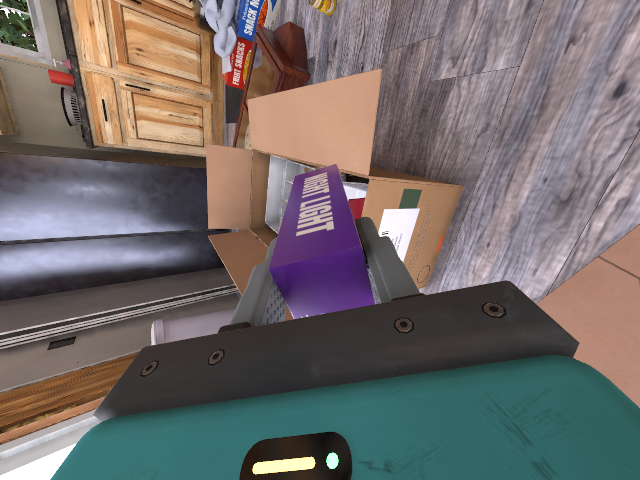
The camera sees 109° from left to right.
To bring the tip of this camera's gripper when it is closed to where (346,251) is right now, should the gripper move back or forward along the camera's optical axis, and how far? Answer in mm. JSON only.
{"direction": "back", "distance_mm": 53}

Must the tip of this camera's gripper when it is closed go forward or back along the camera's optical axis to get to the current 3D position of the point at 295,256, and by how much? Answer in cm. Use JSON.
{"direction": "back", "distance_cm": 4.6}

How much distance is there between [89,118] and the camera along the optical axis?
5.062 feet

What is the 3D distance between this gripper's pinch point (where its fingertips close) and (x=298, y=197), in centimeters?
4.3

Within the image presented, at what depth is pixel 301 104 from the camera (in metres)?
0.44

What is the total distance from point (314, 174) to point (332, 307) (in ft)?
0.45

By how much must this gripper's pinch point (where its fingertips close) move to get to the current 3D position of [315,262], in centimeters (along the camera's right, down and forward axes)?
(-0.4, 1.0, -5.0)

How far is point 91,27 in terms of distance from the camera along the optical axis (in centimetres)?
140.2

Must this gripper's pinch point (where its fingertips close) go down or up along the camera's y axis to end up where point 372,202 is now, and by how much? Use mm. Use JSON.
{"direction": "up", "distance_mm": 60}

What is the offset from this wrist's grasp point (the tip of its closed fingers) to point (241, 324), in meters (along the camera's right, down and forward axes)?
(-0.031, 0.031, -0.069)

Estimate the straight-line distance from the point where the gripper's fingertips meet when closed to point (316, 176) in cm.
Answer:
8.0

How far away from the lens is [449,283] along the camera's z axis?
569 millimetres

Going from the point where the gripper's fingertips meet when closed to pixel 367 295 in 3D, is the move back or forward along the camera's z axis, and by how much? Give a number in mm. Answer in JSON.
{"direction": "back", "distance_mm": 39}

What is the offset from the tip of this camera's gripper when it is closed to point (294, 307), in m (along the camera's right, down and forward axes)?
(-0.015, 0.035, -0.035)

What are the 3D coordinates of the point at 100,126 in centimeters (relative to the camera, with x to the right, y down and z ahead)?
(-150.7, -77.9, 157.1)

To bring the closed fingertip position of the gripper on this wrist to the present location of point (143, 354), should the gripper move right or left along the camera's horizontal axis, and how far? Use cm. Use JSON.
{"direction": "left", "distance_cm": 5.7}

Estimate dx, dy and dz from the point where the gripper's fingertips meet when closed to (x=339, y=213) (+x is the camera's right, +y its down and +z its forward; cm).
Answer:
(0.9, -1.5, -2.2)

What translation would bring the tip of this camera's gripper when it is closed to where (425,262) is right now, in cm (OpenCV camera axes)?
(25.4, 5.5, 40.4)

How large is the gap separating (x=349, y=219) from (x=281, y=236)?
39 mm
